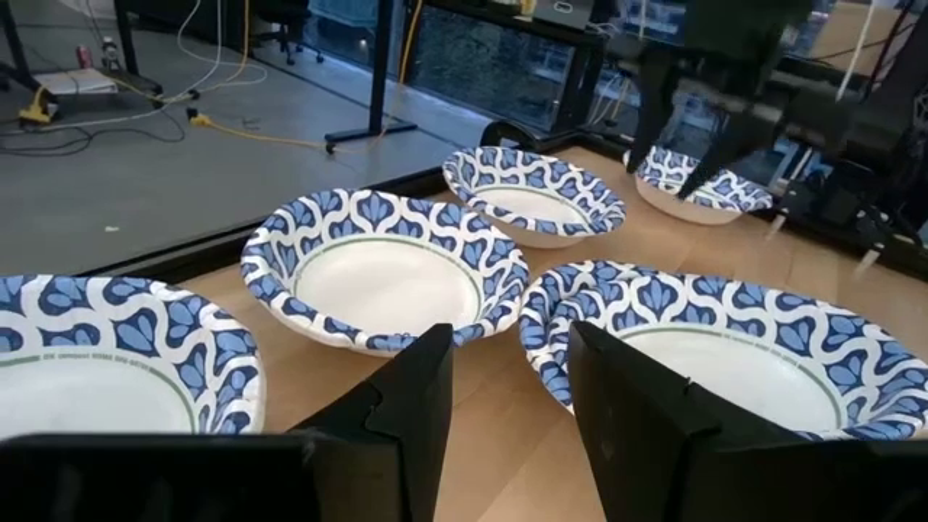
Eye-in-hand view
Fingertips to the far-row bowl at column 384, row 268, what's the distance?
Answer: 26.1cm.
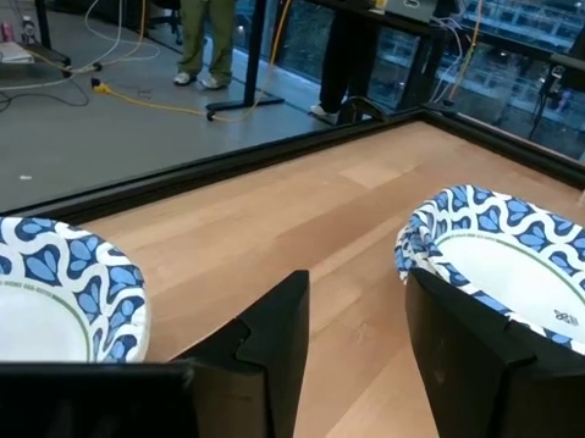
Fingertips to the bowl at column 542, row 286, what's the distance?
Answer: 27.1cm.
